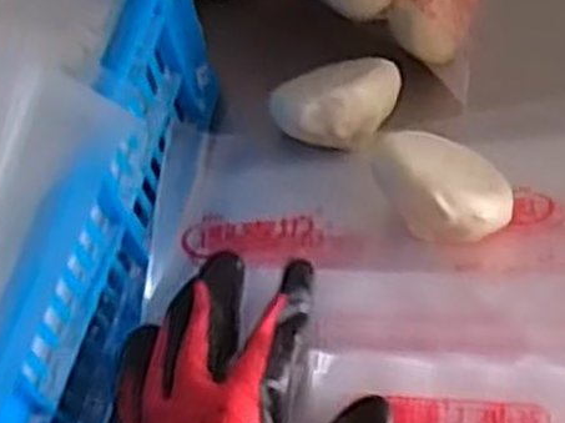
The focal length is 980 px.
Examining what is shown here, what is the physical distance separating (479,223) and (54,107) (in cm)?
21.4

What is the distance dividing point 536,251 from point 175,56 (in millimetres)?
223

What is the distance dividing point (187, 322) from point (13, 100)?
13.0cm

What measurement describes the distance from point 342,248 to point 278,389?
5.19 inches

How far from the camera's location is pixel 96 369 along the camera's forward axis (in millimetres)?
525

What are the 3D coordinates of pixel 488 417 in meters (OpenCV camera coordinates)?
(0.096, 0.095, 0.458)

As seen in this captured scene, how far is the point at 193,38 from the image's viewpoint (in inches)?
22.80

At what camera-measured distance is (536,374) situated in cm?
46.5

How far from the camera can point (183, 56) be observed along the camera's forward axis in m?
0.555

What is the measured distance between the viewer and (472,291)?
49.9 centimetres

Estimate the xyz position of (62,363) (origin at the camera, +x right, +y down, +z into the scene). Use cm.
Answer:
(-10.0, 6.9, 47.6)

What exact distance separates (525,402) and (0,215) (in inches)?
9.78

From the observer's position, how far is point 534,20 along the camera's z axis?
6.777 feet

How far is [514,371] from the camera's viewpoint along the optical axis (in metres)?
0.469

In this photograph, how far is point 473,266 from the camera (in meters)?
0.516

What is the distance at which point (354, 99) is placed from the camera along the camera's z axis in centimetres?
53.8

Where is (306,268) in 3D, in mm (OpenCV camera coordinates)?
(12, 28, 485)

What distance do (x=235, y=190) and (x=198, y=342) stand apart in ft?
0.454
